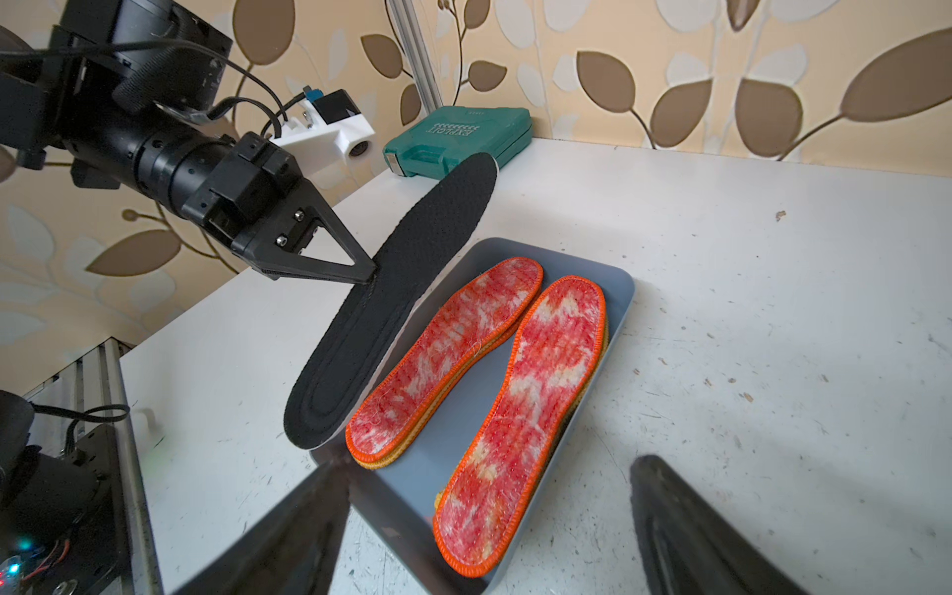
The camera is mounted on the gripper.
Input: Are the gripper and the orange-edged insole at pixel (477, 319) aligned to within 50 millimeters? Answer yes or no.
Output: no
Input: How much farther forward along the approach axis is the orange-edged insole at pixel (477, 319) than the fingertips?
Output: 225 millimeters
